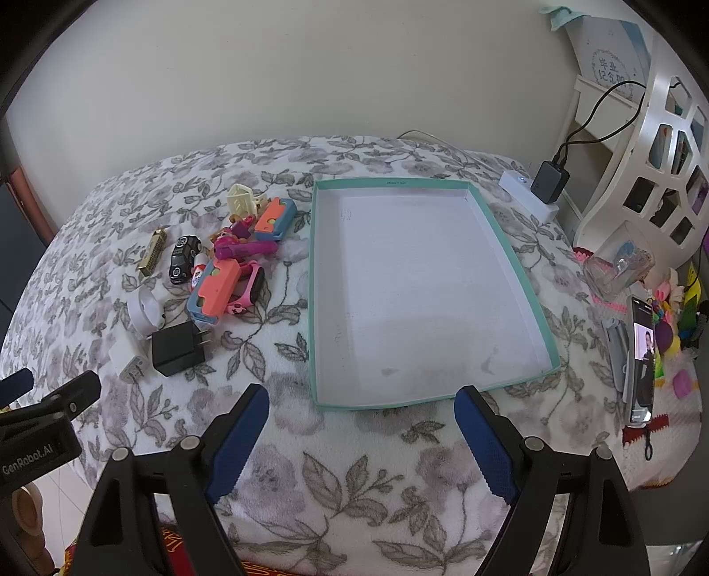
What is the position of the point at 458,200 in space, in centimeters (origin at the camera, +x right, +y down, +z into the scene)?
(15.3, -17.2, 37.5)

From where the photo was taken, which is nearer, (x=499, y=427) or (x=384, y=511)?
(x=499, y=427)

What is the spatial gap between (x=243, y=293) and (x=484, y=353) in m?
0.26

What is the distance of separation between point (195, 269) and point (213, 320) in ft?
0.29

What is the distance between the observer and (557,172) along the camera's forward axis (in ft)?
0.97

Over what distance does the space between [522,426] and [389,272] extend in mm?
213

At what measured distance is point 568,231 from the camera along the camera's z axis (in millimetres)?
432

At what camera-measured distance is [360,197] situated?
368 millimetres

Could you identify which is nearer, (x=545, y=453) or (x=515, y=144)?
(x=545, y=453)

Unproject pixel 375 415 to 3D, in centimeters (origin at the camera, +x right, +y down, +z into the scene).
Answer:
(1.4, 8.8, 22.0)

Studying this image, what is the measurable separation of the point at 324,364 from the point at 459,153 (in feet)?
1.66

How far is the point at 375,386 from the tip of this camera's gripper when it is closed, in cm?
10.8

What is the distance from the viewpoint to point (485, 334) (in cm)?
25.7

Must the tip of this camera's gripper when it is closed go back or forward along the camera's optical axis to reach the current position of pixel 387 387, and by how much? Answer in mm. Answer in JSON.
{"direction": "forward", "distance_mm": 103}

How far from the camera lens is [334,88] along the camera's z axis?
1.408 ft

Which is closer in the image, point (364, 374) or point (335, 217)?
point (364, 374)

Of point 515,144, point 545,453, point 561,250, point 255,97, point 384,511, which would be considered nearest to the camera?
point 545,453

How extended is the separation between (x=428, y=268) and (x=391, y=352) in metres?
0.11

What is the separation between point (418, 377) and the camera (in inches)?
9.29

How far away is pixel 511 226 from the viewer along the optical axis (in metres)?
0.35

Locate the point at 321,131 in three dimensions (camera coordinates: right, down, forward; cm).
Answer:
(-8.4, -40.7, 51.3)

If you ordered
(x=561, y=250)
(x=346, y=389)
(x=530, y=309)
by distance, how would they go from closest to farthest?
(x=346, y=389)
(x=530, y=309)
(x=561, y=250)

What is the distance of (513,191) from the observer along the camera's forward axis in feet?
1.29

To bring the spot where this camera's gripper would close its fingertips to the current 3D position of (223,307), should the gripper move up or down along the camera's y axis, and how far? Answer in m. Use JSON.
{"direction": "up", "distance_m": 0.041}

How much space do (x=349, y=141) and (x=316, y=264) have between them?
0.34 m

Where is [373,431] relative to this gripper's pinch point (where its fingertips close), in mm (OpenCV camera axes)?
(11, 63, 83)

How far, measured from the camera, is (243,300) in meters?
0.26
